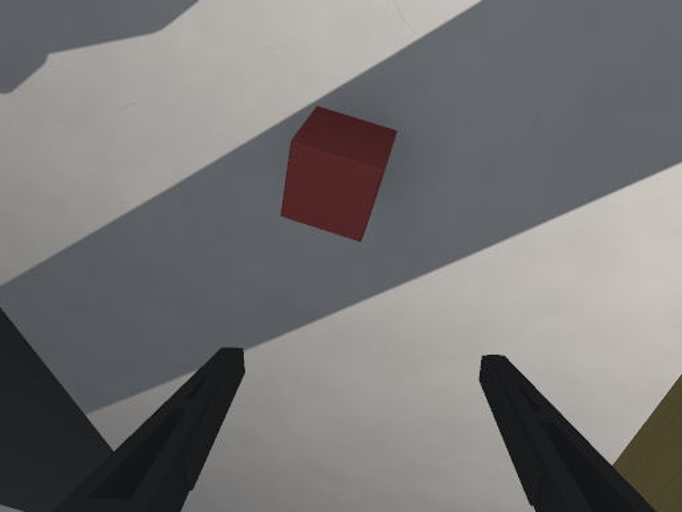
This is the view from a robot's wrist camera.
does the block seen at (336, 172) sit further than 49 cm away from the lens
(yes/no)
No
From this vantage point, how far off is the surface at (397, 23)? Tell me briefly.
I'd say 21.2 cm.
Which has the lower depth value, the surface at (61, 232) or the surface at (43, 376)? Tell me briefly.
The surface at (61, 232) is closer.
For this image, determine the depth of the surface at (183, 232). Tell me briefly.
Roughly 34.1 cm.
